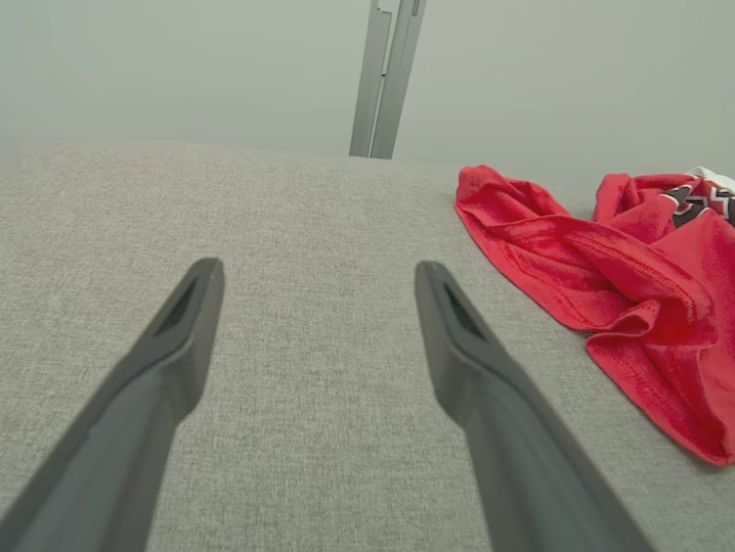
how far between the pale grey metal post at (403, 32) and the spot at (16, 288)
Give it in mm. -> It's about 627 mm.
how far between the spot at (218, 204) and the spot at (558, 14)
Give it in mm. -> It's about 615 mm.
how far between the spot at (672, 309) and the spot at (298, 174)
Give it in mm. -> It's about 282 mm.
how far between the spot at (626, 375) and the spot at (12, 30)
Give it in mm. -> It's about 852 mm.
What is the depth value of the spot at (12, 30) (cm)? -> The depth is 61.4 cm.
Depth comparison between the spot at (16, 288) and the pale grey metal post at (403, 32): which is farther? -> Probably the pale grey metal post at (403, 32).
